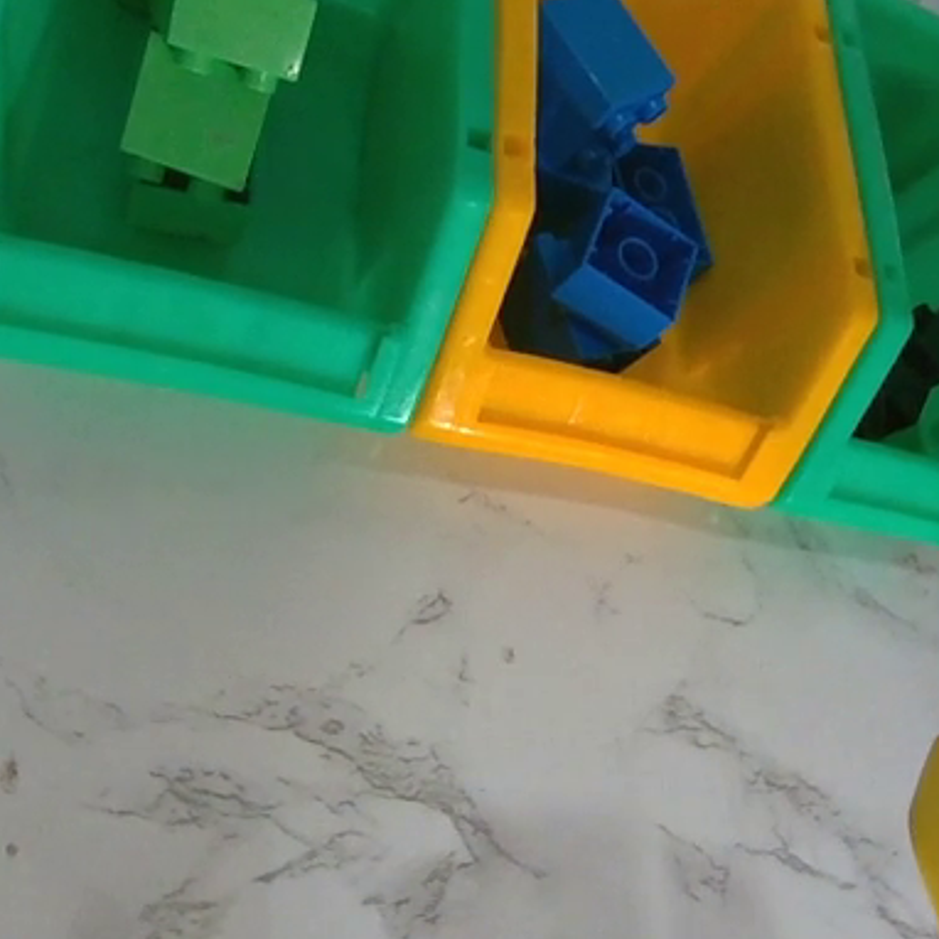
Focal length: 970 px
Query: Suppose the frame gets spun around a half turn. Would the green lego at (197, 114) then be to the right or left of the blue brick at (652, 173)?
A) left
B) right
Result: B
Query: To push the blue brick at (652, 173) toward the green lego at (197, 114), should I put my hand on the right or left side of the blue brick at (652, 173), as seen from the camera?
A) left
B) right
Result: B
